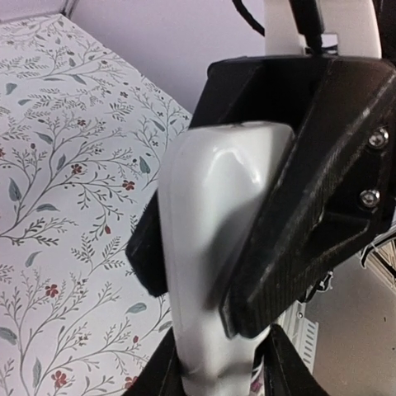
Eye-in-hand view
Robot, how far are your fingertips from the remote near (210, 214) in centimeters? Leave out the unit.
6.4
